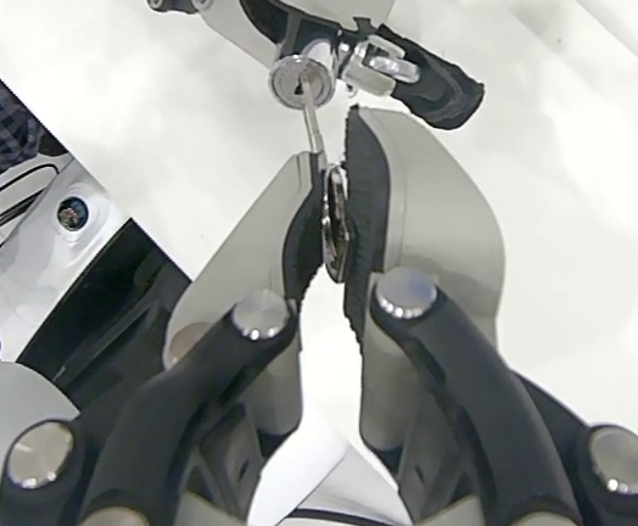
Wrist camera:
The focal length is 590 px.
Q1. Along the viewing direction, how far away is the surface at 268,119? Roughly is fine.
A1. Close to 45 cm.

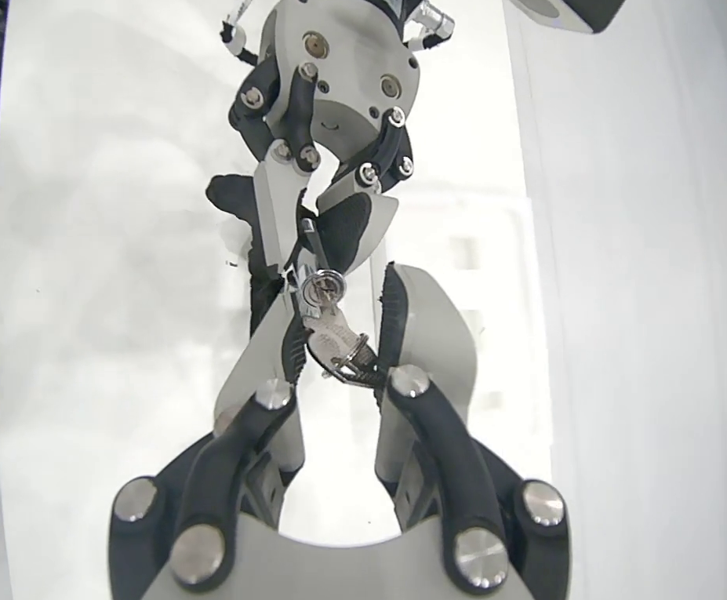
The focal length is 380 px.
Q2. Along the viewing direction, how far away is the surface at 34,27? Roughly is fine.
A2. Close to 33 cm.

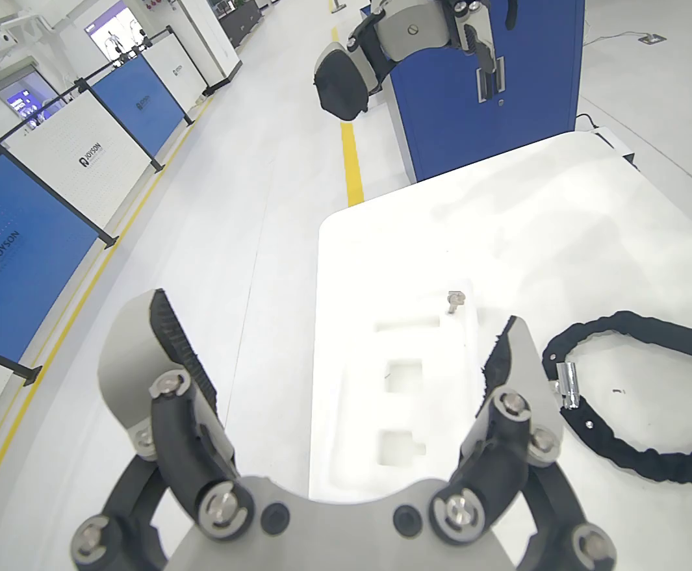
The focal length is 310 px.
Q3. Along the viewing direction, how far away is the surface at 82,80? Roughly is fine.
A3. Close to 312 cm.

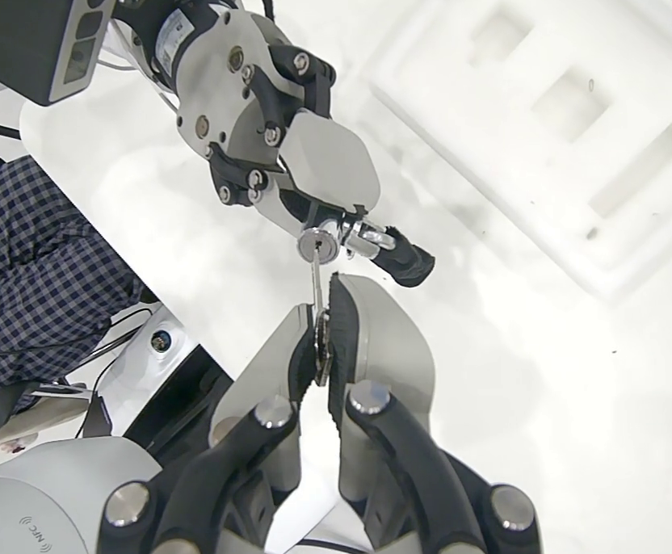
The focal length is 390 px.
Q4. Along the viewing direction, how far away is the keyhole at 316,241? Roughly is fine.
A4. Close to 17 cm.

